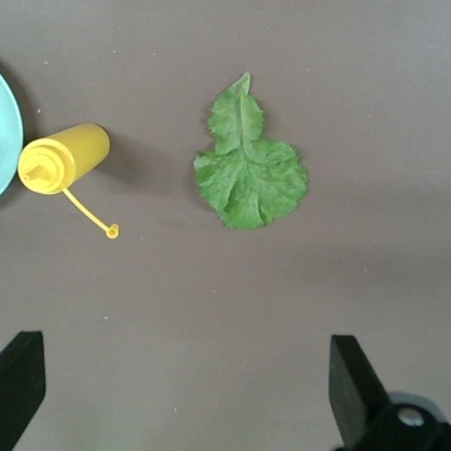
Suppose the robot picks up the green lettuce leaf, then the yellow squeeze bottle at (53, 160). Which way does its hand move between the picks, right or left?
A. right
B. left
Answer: B. left
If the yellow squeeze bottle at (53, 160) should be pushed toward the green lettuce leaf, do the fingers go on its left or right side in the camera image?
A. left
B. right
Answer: A. left
